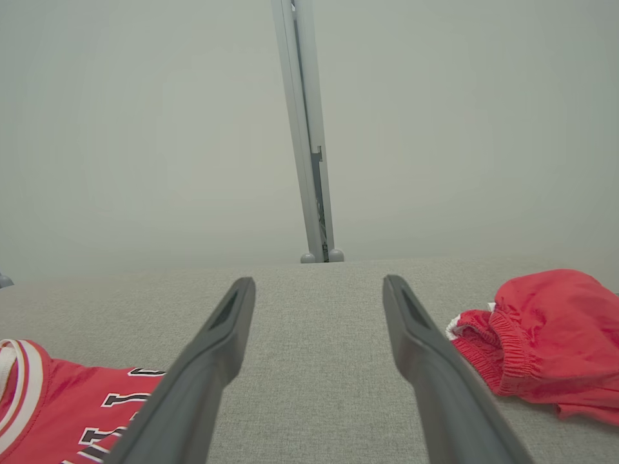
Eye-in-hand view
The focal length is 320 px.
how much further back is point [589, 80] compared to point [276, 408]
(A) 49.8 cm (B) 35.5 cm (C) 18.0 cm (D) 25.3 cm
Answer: B
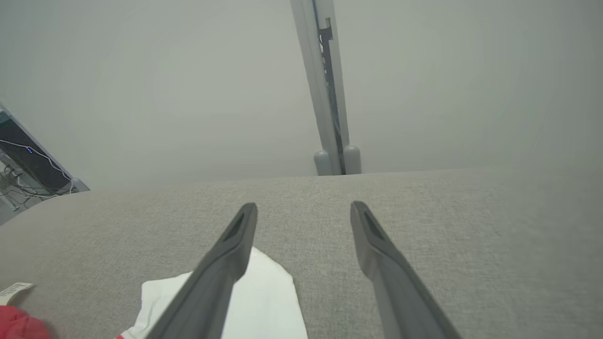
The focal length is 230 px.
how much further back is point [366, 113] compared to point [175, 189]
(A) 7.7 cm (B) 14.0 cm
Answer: B
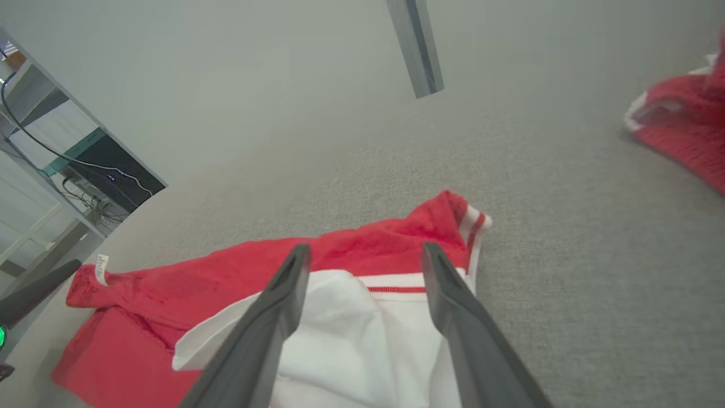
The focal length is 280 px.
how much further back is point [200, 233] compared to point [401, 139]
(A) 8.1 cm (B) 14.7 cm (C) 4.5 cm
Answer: C
